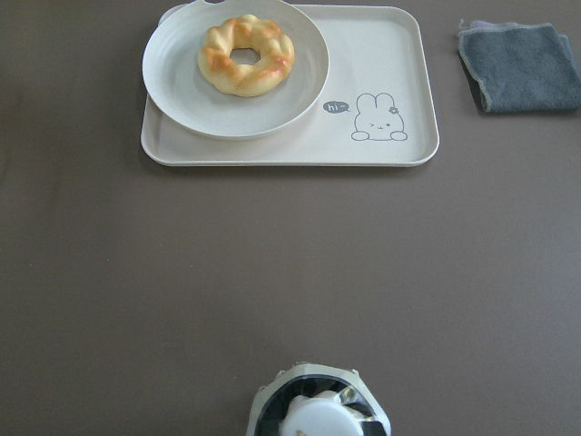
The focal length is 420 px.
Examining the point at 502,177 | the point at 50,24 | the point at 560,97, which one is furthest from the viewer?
the point at 50,24

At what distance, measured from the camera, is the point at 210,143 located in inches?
17.26

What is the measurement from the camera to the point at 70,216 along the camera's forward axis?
0.404 metres

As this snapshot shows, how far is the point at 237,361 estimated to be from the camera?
35.6 centimetres

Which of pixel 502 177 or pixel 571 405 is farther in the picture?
pixel 502 177

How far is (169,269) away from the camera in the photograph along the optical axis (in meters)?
0.387

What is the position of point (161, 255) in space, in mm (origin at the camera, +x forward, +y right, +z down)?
(392, -120, 33)

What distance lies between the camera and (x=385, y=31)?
0.510 m

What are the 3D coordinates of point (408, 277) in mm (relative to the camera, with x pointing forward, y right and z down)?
(390, 108, 53)

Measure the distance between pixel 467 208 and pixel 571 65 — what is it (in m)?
0.234

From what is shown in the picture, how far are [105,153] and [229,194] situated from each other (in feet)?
0.449

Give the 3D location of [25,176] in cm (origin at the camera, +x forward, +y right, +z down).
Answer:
(42.0, -26.4, -4.4)

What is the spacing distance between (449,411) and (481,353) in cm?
5.7

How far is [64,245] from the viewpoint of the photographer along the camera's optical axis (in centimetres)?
39.3

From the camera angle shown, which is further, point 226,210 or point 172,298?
point 226,210

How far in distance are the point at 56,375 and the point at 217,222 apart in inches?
7.32

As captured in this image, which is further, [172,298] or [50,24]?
[50,24]

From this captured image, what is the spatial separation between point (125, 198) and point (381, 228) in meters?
0.251

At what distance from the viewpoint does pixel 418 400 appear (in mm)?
348

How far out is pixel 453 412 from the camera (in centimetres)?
34.5

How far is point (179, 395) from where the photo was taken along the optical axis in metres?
0.344

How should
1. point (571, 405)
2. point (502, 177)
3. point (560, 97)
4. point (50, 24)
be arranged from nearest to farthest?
1. point (571, 405)
2. point (502, 177)
3. point (560, 97)
4. point (50, 24)

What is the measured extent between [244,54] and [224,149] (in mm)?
125
